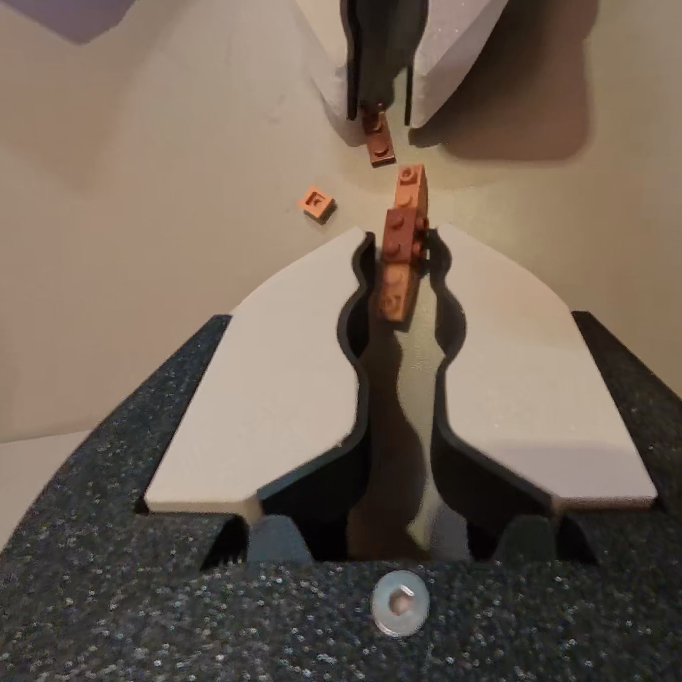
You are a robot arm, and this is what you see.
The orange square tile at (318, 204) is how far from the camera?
Approximately 15.3 centimetres.
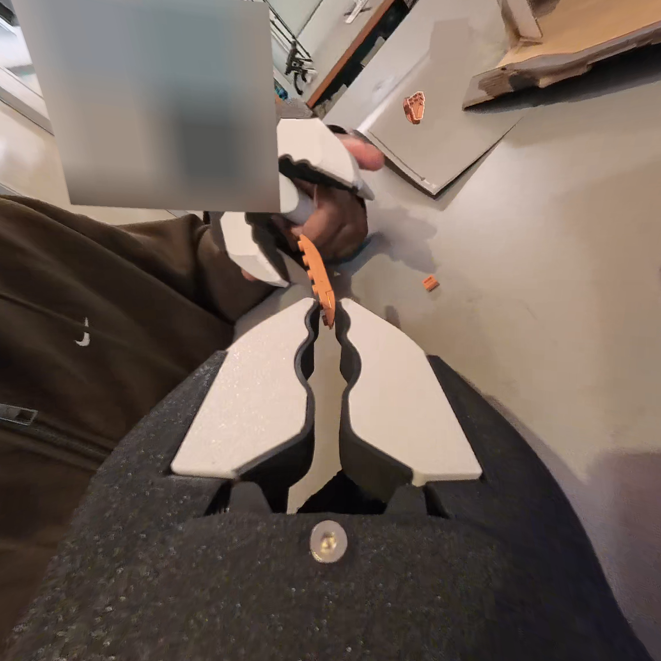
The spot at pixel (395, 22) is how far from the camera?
Approximately 143.6 centimetres.
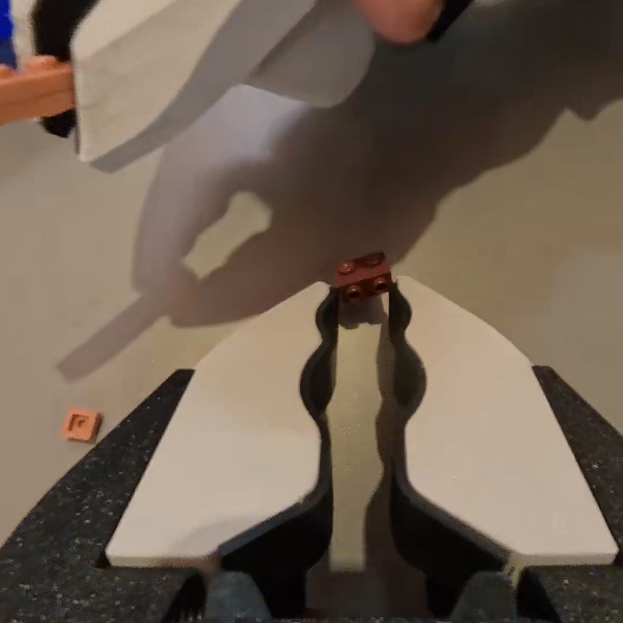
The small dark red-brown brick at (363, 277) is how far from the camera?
Approximately 14.2 centimetres.
